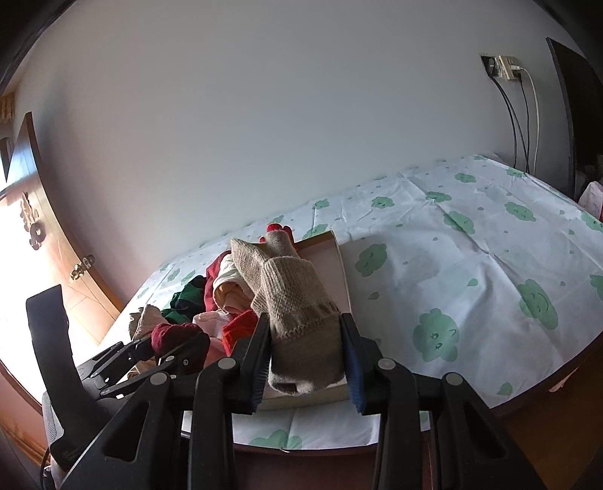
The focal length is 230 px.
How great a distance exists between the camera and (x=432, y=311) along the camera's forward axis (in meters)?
0.195

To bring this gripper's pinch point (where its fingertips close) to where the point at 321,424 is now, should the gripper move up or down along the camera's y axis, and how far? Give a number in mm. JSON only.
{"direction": "down", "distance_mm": 92}

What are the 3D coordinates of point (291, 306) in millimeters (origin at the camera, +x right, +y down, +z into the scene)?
(-6, 20, 104)

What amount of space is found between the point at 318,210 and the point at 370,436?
18.06 inches

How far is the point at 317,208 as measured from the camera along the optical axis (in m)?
0.531

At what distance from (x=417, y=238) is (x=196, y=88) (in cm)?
63.4

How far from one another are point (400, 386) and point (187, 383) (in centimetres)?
7.2

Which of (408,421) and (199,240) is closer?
(408,421)

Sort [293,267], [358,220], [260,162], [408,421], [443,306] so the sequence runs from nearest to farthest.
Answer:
[408,421]
[293,267]
[443,306]
[358,220]
[260,162]

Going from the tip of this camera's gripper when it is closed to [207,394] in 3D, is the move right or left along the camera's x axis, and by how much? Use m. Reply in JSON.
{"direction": "left", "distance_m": 0.030}

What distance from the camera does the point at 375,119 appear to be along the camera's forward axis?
46.7 cm

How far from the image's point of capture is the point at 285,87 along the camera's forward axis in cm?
44.5

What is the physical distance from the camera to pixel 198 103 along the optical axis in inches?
18.60

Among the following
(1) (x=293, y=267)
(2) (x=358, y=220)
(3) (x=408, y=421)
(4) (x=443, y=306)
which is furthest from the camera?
(2) (x=358, y=220)

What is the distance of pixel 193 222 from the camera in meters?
0.677

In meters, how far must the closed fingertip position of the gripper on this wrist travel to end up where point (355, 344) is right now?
0.046

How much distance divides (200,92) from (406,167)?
57.8cm

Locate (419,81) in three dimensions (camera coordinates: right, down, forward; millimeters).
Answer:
(278, -432, 387)

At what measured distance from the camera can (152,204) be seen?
651mm

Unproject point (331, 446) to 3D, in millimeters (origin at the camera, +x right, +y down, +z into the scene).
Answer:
(20, 137, 131)

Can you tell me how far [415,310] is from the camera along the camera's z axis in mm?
206

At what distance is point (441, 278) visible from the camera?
221mm

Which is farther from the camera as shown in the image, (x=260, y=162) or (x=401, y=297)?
(x=260, y=162)

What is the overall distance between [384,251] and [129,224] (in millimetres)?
878

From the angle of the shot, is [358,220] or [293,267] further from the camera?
[358,220]

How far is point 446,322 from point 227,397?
191 mm

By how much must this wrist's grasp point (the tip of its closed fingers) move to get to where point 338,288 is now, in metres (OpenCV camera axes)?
(0.039, -0.004, 0.144)
